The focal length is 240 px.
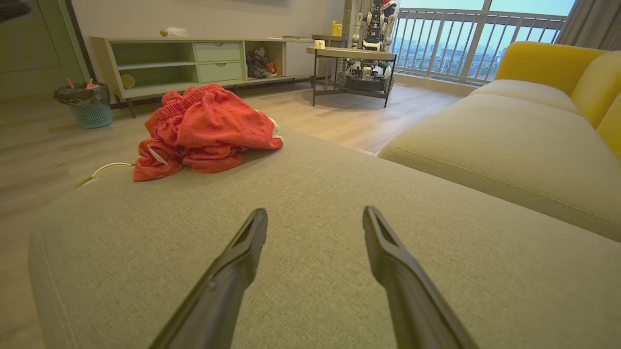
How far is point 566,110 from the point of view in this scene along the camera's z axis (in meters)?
1.147

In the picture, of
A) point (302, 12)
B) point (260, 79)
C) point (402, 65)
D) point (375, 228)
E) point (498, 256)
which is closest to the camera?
point (375, 228)

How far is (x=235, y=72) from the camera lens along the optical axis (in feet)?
7.022

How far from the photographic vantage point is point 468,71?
322.1 centimetres

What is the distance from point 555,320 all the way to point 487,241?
0.089 m

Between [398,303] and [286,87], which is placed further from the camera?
[286,87]

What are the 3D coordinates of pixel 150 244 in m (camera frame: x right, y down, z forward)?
(-0.170, 0.053, 0.251)

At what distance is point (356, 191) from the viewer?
331 mm

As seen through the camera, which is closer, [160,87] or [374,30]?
[160,87]

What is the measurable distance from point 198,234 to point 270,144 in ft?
0.703

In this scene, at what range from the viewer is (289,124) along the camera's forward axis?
1.755 meters

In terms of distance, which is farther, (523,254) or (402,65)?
(402,65)

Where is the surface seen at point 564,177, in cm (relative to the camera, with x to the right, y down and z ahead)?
(51.8, -3.4, 46.7)

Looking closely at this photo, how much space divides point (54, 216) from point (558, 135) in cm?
117.3

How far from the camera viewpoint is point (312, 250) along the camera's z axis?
0.238m

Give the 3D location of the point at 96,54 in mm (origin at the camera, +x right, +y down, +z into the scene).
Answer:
(-1536, -1007, 1634)

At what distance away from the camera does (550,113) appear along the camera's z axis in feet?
3.104

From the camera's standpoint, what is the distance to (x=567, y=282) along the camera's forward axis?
212mm

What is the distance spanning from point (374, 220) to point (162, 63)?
7.402ft

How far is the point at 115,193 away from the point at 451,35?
4220mm

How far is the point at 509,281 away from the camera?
212 millimetres

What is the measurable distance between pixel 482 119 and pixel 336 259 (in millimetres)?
789

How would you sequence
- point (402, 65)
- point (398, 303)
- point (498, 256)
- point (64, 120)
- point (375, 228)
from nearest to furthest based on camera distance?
1. point (398, 303)
2. point (375, 228)
3. point (498, 256)
4. point (64, 120)
5. point (402, 65)
